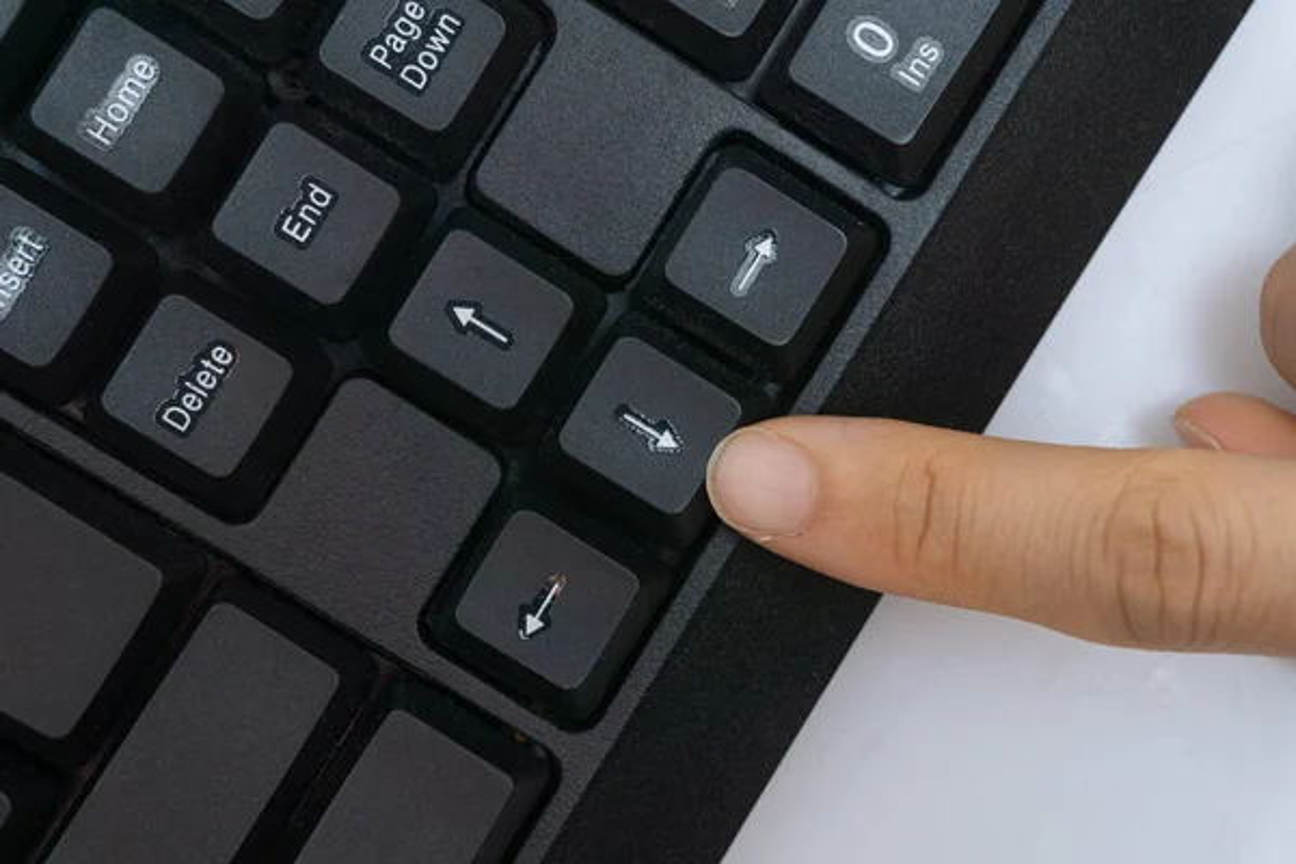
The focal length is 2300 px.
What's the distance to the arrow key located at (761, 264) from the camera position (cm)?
21.5 centimetres

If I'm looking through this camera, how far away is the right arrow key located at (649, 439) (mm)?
215 millimetres

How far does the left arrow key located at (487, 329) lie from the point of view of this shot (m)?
0.214 metres

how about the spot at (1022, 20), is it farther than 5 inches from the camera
yes

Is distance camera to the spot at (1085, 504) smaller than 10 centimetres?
no

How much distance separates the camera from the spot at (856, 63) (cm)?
21.5 centimetres

